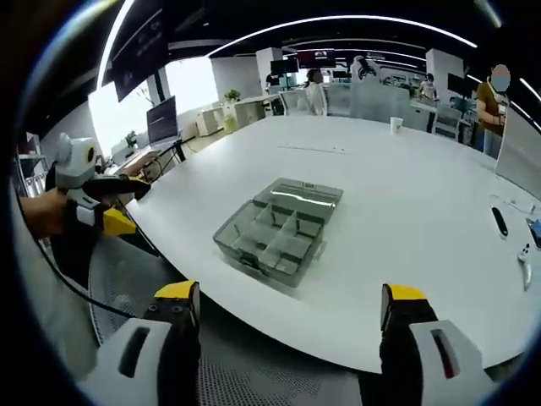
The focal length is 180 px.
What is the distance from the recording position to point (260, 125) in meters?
1.100

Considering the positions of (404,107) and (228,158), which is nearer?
(228,158)

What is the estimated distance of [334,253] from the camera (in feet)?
0.948

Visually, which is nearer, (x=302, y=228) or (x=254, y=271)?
(x=254, y=271)

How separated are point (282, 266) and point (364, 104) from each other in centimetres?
126.9

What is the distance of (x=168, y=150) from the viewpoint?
0.766 m

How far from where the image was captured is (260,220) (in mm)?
326

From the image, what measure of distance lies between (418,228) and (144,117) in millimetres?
4594

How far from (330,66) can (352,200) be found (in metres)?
4.360

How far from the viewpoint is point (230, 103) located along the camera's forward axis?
139.05 inches

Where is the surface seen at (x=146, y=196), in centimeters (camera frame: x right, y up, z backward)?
(-56.4, 4.2, -58.5)

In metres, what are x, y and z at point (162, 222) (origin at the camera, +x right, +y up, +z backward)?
(-0.342, -0.046, -0.427)

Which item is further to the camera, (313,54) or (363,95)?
(313,54)

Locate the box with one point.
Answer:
[277,229]

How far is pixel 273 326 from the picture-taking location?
20.7 centimetres

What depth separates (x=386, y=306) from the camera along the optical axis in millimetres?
78

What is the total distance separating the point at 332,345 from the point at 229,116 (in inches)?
170.77

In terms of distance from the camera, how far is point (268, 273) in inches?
10.25
